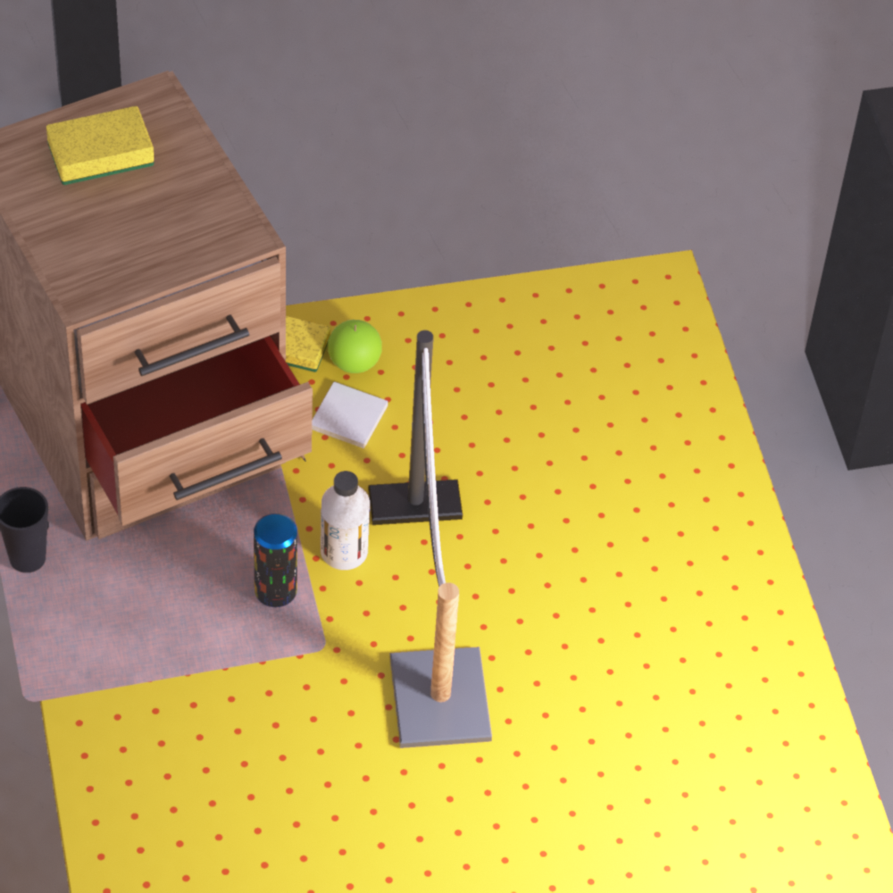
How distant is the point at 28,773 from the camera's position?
180.02 inches

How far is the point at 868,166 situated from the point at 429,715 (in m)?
1.49

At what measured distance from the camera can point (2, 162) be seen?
3.52m

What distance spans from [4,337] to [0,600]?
1123 millimetres

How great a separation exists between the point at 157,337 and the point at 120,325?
64mm

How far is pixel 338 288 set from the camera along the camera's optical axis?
5.18m

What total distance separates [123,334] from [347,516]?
1.274 feet

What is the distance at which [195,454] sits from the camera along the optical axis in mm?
3510

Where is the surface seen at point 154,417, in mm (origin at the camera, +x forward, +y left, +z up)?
(3647, 359, 36)

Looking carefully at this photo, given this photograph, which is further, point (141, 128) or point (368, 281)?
point (368, 281)

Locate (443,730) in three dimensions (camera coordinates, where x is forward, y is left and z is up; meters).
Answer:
(3.554, 0.004, -0.341)

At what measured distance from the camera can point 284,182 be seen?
5325 mm

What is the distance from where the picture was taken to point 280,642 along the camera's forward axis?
363.6cm

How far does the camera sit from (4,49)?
18.019ft

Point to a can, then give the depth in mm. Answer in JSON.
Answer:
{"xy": [275, 560], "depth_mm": 3580}

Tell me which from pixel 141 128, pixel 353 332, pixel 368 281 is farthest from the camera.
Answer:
pixel 368 281

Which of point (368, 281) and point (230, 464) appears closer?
point (230, 464)

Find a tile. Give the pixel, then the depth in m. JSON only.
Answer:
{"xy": [348, 414], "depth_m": 3.840}

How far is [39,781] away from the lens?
4.57 m
